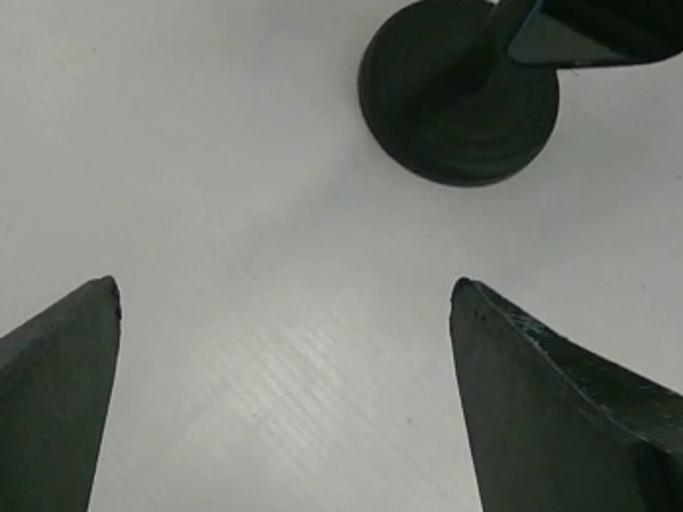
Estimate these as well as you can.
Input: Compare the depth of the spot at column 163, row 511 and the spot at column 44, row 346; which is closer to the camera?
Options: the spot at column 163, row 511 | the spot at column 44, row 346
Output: the spot at column 44, row 346
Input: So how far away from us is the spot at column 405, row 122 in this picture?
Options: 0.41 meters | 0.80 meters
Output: 0.41 meters
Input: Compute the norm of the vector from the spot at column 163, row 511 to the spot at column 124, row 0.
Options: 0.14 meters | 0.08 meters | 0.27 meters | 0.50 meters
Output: 0.27 meters
